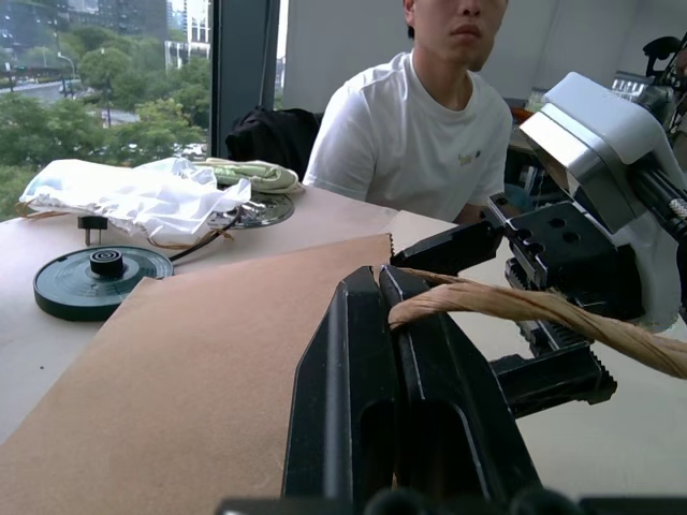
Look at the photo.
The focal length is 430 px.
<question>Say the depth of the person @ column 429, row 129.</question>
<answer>about 81.7 centimetres</answer>
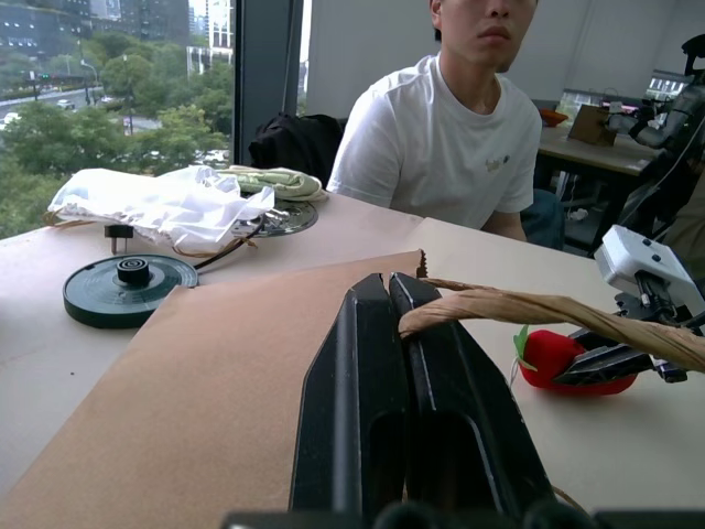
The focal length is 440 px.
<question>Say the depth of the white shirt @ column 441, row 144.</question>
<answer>about 81.9 centimetres</answer>
